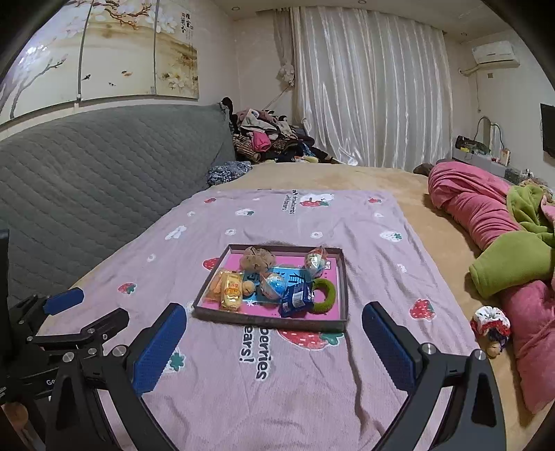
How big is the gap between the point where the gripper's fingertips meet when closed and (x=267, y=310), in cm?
30.5

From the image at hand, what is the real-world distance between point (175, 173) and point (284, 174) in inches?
26.96

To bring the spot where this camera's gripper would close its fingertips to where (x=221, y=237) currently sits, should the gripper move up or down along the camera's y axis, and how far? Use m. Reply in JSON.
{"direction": "up", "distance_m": 0.053}

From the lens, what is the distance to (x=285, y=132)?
6.305 feet

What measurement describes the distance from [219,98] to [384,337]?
2.442 meters

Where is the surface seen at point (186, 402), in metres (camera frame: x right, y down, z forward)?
(-0.137, 0.246, 0.238)

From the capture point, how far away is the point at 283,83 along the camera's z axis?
2.157 metres

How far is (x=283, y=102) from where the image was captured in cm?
228.3

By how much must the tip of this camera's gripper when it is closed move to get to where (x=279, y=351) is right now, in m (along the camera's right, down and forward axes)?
(0.005, 0.149, 0.201)

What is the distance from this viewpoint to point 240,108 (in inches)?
92.87

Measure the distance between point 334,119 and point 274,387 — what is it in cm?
261.6

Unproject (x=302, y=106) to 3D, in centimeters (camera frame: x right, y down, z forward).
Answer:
(32.3, -164.6, 219.2)

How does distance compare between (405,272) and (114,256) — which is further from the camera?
(114,256)

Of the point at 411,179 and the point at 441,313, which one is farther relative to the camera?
the point at 411,179

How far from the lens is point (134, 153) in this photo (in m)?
0.746

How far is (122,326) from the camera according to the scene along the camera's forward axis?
140 millimetres

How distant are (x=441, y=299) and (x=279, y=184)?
0.973 meters

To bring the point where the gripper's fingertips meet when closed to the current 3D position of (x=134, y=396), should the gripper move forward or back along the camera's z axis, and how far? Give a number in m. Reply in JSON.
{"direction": "back", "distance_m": 0.087}

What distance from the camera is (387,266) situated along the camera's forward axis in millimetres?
486

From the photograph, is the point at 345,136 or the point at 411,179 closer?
the point at 411,179

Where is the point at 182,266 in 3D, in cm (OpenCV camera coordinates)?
(-25.8, 6.8, 55.3)

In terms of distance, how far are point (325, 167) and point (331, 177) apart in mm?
286

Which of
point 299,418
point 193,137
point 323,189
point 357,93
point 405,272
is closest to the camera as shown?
point 299,418

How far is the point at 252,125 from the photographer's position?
1830 millimetres

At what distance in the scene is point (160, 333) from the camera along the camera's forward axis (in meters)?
0.081

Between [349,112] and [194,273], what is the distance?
248.8cm

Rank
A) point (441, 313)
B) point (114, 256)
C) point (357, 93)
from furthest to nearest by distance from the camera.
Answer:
1. point (357, 93)
2. point (114, 256)
3. point (441, 313)
